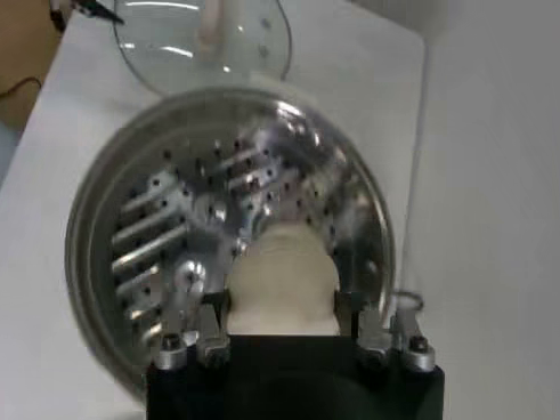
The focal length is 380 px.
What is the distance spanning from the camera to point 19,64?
1237mm

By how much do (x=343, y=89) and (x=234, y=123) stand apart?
31.9 cm

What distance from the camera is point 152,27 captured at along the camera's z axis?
57.9cm

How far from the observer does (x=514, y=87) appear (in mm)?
516

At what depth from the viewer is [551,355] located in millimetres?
368

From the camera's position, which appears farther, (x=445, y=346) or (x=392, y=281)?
(x=445, y=346)

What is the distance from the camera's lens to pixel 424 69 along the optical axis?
2.412 ft

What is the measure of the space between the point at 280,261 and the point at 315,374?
0.097 m

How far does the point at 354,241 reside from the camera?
0.414 meters

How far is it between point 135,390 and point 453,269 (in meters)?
0.431

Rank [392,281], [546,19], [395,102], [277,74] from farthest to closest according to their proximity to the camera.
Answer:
[395,102] > [277,74] > [546,19] > [392,281]

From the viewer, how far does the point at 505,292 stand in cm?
43.9

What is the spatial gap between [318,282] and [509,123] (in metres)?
0.422

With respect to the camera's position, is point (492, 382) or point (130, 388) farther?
point (492, 382)

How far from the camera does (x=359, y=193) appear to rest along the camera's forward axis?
391 millimetres

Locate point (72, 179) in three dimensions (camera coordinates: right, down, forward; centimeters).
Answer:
(-28.2, -4.1, 50.0)

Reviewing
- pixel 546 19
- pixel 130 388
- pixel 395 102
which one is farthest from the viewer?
pixel 395 102

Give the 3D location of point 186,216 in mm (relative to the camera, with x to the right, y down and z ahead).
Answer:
(-96, 6, 384)

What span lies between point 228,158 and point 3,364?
36.5cm

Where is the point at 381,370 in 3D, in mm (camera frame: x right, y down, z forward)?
(40, 63, 148)

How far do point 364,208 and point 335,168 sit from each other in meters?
0.052

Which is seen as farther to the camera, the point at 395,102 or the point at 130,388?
the point at 395,102

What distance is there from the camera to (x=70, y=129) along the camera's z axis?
513 mm
